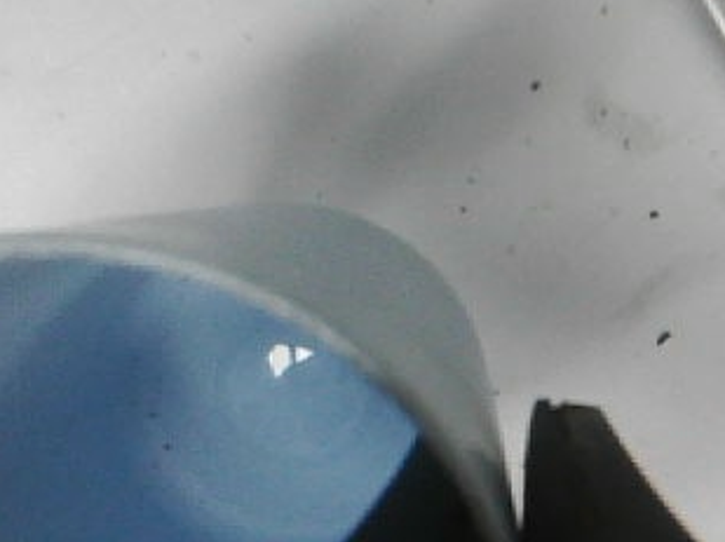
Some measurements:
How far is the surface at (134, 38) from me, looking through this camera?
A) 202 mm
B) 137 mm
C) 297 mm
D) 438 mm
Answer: A)
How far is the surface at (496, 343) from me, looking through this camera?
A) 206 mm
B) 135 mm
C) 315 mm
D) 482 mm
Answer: A)
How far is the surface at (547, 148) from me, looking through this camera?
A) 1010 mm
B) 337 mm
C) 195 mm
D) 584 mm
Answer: C)
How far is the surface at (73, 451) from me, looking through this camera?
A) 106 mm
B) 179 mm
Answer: B)
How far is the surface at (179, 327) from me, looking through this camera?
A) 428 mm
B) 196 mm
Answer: B)
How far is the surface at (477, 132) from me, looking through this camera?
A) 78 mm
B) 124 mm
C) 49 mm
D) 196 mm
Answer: D)
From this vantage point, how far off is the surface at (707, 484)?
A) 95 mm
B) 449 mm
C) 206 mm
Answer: C)
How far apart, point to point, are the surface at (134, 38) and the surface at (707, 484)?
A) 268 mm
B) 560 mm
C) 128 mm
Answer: C)
